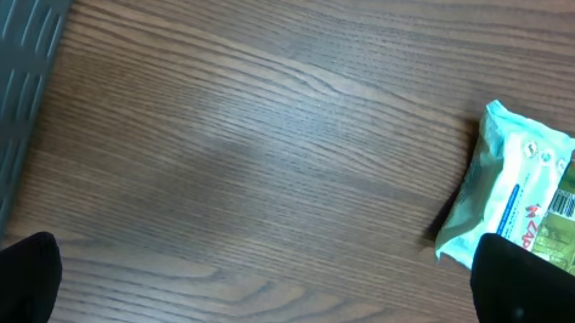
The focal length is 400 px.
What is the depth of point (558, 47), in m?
0.32
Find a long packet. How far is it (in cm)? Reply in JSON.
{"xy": [523, 151], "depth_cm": 28.1}
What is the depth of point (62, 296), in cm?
27.4
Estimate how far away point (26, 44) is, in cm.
19.1
